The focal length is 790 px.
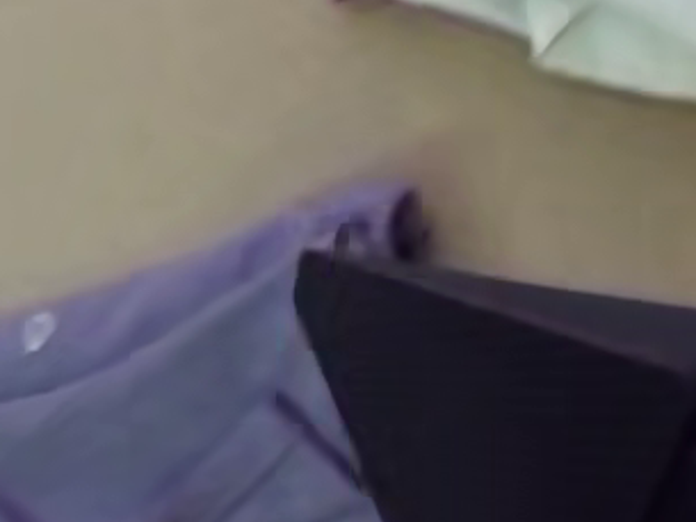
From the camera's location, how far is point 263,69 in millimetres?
379

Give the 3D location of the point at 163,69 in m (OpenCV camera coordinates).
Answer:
(-0.096, -0.100, 0.394)

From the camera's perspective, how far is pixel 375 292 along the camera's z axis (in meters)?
0.096

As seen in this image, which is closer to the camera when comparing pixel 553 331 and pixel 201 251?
pixel 553 331

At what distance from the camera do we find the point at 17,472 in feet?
1.202

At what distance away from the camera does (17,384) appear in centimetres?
35.6

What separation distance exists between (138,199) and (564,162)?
8.22 inches

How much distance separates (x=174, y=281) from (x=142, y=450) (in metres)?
0.083

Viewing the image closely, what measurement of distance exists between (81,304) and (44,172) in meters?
0.086

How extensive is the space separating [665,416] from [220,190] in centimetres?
33.3

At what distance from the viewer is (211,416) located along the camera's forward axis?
1.160 ft

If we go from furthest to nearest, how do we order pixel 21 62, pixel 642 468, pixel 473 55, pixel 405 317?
pixel 21 62 → pixel 473 55 → pixel 405 317 → pixel 642 468

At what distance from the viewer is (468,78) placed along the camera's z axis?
350 mm

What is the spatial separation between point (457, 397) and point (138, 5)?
0.380 meters

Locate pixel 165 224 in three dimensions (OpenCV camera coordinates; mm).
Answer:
(-90, -18, 379)

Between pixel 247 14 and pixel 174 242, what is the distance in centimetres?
12.2

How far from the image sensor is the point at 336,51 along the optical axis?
0.370 metres

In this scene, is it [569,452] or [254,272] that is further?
[254,272]

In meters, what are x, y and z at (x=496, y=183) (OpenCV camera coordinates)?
(0.066, -0.031, 0.340)

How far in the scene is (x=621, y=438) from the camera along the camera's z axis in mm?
61

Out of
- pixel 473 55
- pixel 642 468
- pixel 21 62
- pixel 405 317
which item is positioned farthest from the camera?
pixel 21 62

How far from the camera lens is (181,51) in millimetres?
393

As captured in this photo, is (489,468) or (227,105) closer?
(489,468)
